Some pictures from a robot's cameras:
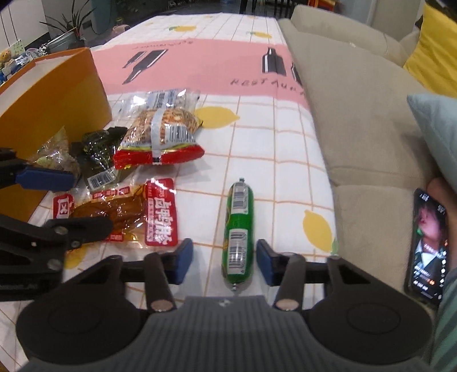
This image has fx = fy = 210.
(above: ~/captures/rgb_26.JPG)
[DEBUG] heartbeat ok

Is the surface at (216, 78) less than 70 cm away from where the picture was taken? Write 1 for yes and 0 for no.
1
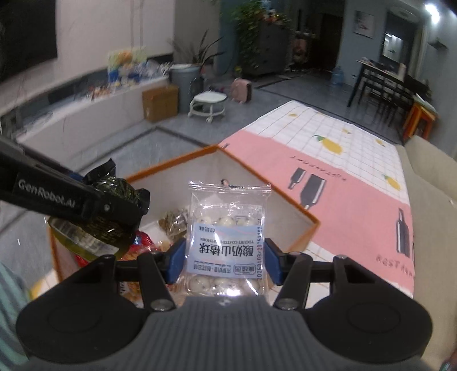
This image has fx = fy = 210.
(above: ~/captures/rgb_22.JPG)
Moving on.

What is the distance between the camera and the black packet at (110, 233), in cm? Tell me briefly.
About 15.7 cm from the camera.
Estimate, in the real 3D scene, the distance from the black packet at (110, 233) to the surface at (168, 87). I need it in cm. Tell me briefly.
164.8 cm
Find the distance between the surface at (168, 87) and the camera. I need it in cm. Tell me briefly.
It's 151.1 cm away.
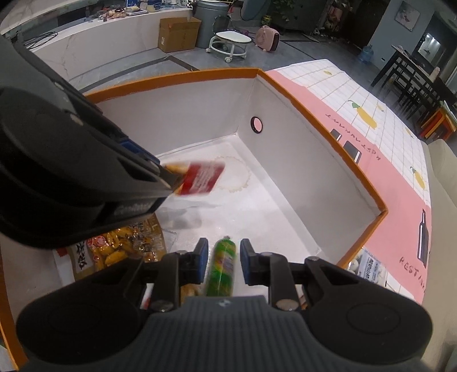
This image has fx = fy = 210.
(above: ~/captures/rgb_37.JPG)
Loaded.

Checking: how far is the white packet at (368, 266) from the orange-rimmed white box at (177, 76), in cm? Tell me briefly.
I get 31.8 cm.
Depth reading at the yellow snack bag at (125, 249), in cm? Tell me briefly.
Estimated at 16.7 cm.
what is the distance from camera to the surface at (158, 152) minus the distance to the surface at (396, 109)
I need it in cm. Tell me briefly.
Depth difference is -181.5 cm.
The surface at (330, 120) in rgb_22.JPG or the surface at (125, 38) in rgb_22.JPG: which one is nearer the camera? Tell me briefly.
Pretty sure it's the surface at (330, 120) in rgb_22.JPG.
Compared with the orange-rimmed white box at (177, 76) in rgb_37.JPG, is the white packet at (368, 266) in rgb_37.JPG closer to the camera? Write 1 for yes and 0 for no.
0
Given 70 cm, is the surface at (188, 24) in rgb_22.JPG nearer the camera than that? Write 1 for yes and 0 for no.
0
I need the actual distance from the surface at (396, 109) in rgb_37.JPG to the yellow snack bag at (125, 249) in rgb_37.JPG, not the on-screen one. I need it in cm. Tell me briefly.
My estimate is 332.5 cm.
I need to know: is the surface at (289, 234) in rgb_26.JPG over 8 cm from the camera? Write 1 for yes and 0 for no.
1
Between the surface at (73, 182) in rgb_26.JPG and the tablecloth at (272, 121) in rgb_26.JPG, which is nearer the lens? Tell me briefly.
The surface at (73, 182) in rgb_26.JPG is in front.
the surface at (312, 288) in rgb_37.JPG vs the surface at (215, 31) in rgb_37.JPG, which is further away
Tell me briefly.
The farther one is the surface at (215, 31) in rgb_37.JPG.
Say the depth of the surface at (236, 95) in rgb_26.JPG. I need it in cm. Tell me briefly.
About 28.2 cm from the camera.
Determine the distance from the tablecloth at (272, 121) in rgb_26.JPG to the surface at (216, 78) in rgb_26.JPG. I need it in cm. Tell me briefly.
They're about 13.7 cm apart.
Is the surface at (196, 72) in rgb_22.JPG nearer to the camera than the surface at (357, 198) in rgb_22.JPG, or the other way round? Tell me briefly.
The surface at (357, 198) in rgb_22.JPG is in front.
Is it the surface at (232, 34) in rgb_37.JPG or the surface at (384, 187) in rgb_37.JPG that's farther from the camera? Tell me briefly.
The surface at (232, 34) in rgb_37.JPG is the farther one.
